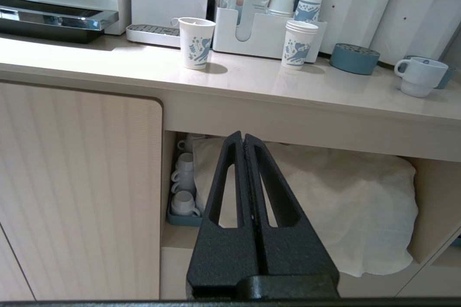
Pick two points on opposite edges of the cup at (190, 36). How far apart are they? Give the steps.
Actual span: about 10.2 cm
Opposite edges: (184, 66), (194, 17)
Span in the image = sqrt((194 - 184)^2 + (66 - 17)^2) = 50 px
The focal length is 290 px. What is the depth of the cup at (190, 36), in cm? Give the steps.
Depth = focal length * actual span / span in the image = 290 * 10.2 / 50 = 59.2 cm
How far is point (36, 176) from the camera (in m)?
0.627
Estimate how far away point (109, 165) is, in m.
0.613
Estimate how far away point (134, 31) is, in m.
0.682
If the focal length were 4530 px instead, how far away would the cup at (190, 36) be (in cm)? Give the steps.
Depth = focal length * actual span / span in the image = 4530 * 10.2 / 50 = 924.1 cm
